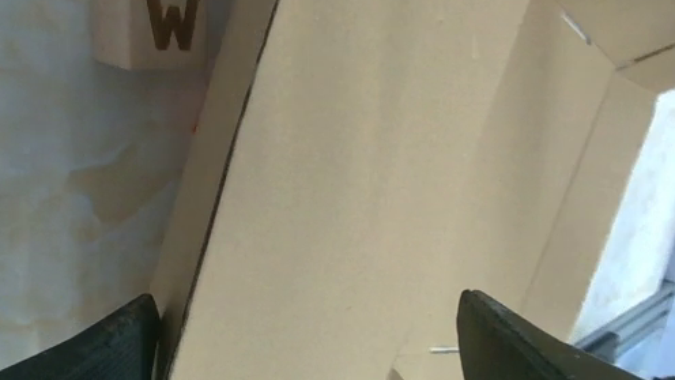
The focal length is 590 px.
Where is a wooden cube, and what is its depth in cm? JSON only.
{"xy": [147, 6], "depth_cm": 18.8}
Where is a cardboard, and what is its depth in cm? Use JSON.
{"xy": [404, 179], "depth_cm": 21.2}
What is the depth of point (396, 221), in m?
0.217
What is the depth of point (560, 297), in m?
0.477
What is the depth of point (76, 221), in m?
0.225
